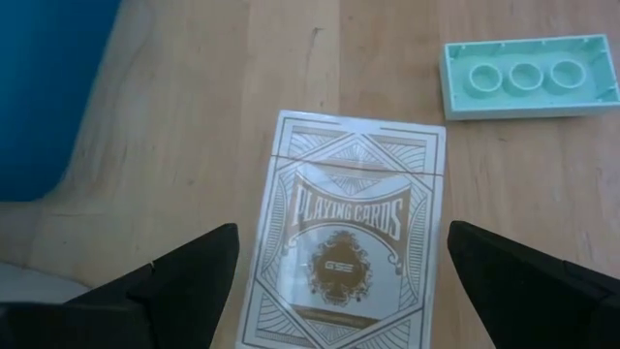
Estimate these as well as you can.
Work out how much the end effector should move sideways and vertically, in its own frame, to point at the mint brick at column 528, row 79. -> Shift 8.0 cm to the right and 5.0 cm up.
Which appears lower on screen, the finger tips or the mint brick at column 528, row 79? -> The finger tips are lower in the photo.
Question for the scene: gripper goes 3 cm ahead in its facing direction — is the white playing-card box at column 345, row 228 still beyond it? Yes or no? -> No
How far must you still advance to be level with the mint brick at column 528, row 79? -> About 3.9 cm along the axis.
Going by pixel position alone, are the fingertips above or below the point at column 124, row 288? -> The fingertips appear above the point at column 124, row 288 in the frame.
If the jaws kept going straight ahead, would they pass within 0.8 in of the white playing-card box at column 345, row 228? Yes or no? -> Yes
